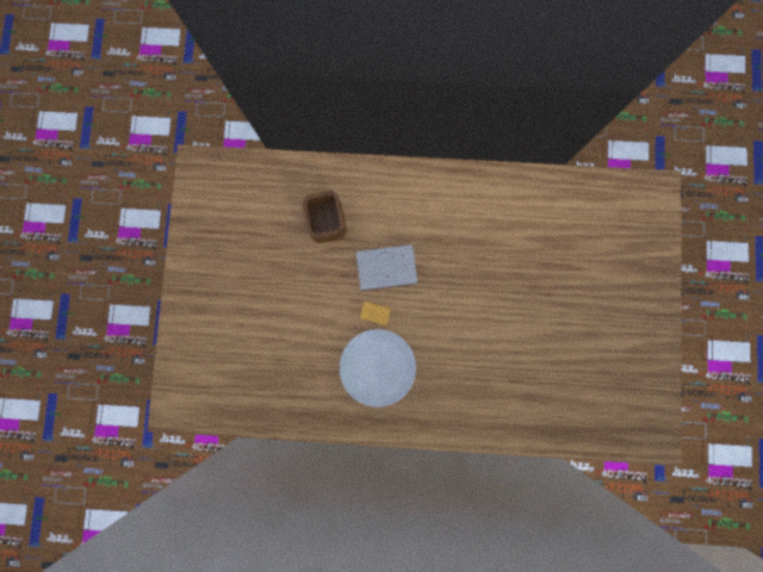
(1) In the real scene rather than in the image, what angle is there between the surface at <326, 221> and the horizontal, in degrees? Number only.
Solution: 0
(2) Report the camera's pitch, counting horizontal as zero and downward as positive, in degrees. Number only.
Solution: 84
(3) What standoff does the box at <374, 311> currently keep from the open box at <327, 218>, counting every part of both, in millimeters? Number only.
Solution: 141
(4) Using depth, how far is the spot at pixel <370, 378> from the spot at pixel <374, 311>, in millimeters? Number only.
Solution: 135
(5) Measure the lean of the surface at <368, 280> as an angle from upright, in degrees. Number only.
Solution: 90
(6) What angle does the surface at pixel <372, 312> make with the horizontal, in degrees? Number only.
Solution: 0
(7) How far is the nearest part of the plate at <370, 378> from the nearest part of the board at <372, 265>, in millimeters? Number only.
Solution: 82
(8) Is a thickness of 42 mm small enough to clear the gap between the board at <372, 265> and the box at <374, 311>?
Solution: no
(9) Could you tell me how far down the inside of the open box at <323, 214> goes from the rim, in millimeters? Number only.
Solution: 46
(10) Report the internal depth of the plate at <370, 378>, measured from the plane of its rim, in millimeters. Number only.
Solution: 16
